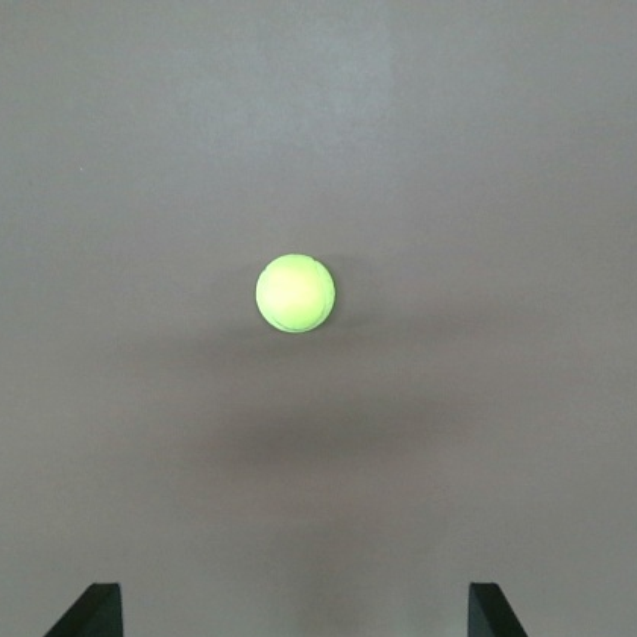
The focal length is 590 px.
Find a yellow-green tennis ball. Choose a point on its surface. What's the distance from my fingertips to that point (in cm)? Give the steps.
Where the fingertips would meet: at (296, 592), depth ≈ 16.4 cm
Yellow-green tennis ball: at (293, 291), depth ≈ 47.4 cm
Forward = object depth − fingertip depth = 47.4 − 16.4 = 31.0 cm
Right of the fingertips ≈ -2.2 cm
Down from the fingertips ≈ -12.6 cm
Total distance = √(forward² + right² + down²) = √(31.0² + (-2.2)² + (-12.6)²) = 33.5 cm
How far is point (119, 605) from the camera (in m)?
0.15
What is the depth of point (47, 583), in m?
0.61
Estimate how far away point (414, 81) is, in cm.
47.8
